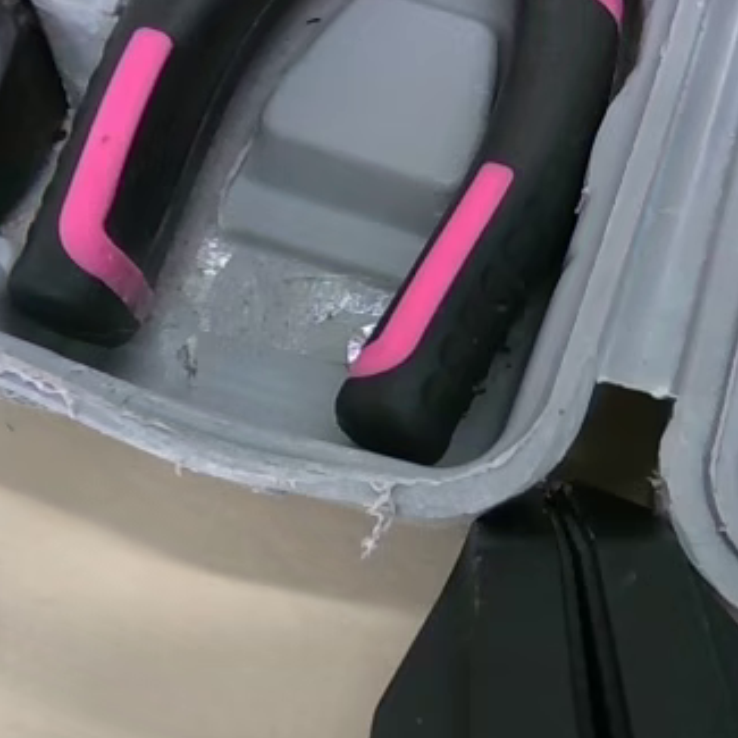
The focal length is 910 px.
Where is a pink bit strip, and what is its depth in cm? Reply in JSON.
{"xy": [421, 303], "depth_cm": 9.3}
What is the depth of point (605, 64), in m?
0.104
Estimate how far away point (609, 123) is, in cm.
9.8
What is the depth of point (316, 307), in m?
0.107
